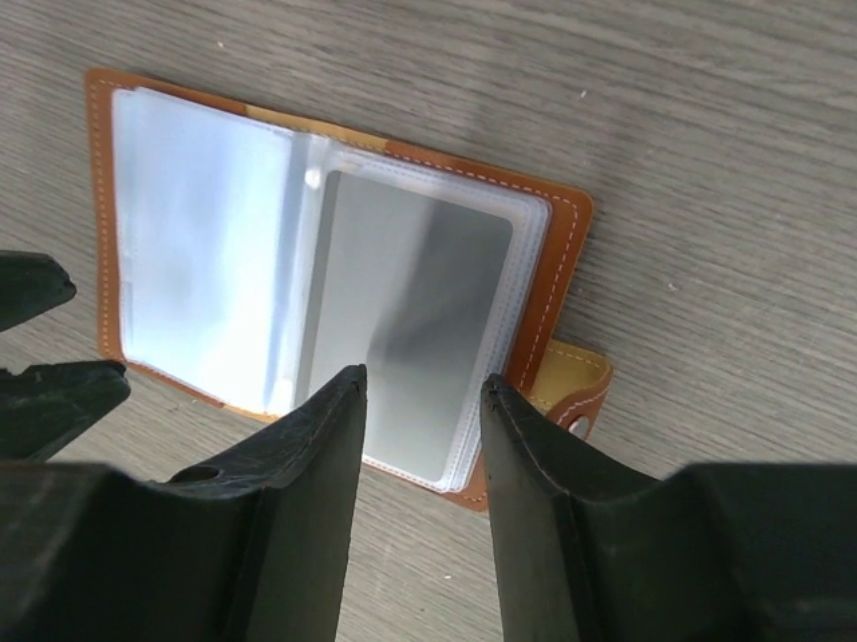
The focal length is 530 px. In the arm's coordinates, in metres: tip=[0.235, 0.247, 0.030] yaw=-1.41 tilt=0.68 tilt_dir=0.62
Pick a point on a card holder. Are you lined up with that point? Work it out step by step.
Card holder: at (277, 248)
Where the gripper would land if it went straight down: (427, 377)
Error right in the image ≈ -0.047 m
Error up in the image ≈ 0.036 m
Image right, in the arm's axes = (cos(yaw), sin(yaw)) = (cos(-1.41), sin(-1.41)) = (0.160, -0.987)
Image up, in the arm's axes = (-sin(yaw), cos(yaw)) = (0.987, 0.160)
Move = error right × image right + error up × image up = -0.047 × (0.160, -0.987) + 0.036 × (0.987, 0.160) = (0.028, 0.052) m
Goal = tip + move = (0.235, 0.247) + (0.028, 0.052) = (0.263, 0.299) m
Length of the move = √(0.028² + 0.052²) = 0.059 m
Lined up (within 0.02 m)? 0.059 ≥ 0.02, so no
